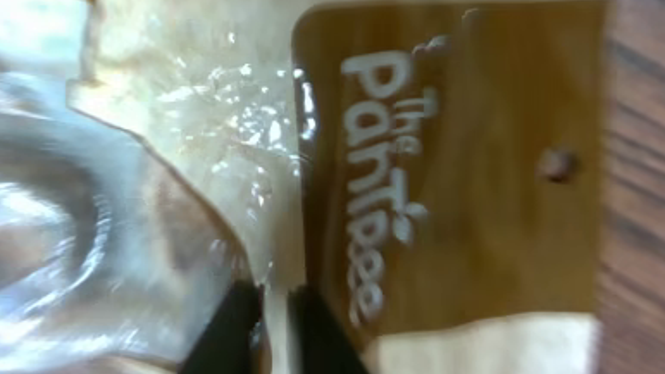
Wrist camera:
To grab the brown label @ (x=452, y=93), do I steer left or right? right
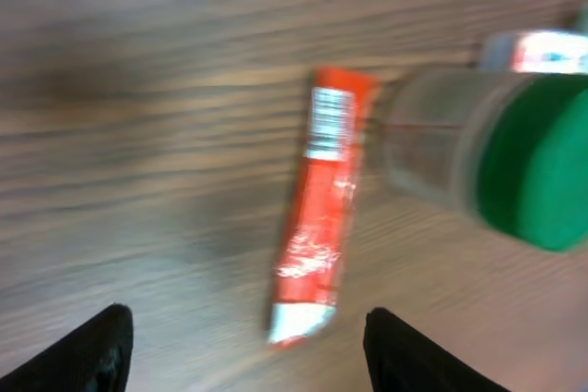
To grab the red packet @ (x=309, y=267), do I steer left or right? right
